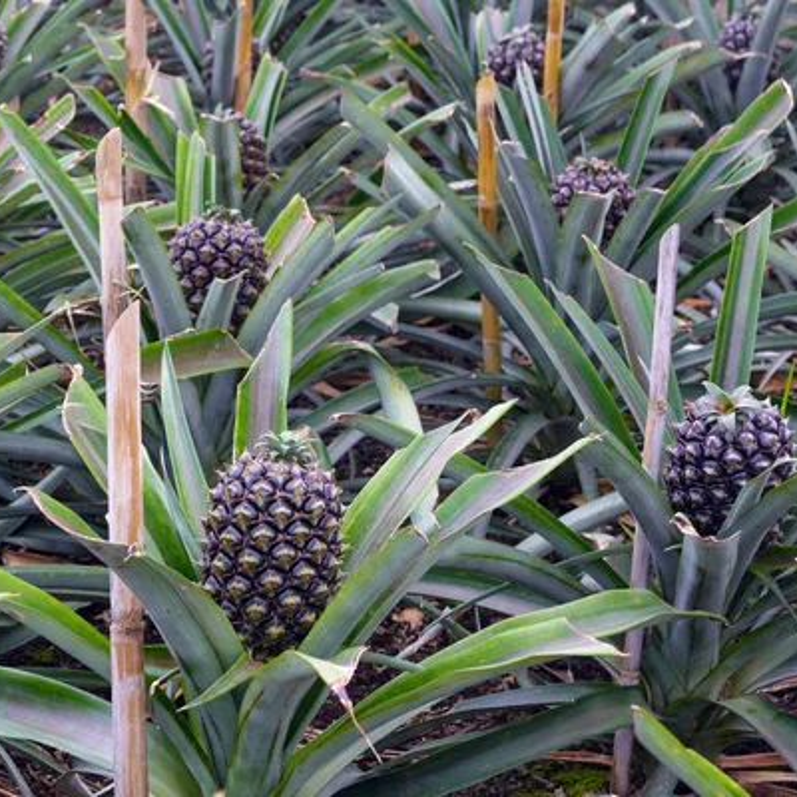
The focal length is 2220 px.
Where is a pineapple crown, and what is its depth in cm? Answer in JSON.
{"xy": [728, 403], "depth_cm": 181.1}
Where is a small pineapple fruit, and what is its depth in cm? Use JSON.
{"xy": [273, 542], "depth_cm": 162.0}
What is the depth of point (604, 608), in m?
1.731
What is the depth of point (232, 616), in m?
1.647
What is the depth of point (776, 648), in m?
1.811
